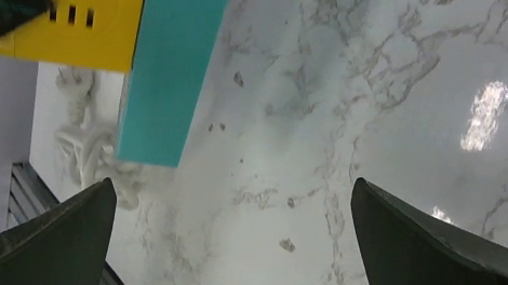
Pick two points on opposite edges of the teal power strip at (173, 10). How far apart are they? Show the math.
Real size: about 2.9 cm
Endpoints: (145, 2), (219, 24)
Size in pixels = sqrt((219 - 145)^2 + (24 - 2)^2) = 77 px
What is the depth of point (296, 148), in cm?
23.4
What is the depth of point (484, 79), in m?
0.165
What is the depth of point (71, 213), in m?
0.113
